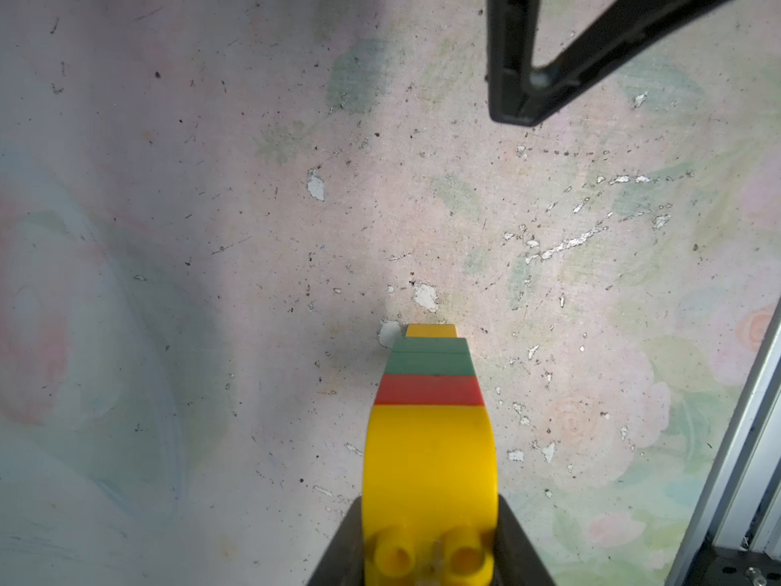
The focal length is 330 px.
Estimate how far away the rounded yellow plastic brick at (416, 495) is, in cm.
7.6
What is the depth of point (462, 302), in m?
0.208
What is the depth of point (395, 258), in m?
0.201
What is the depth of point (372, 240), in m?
0.198
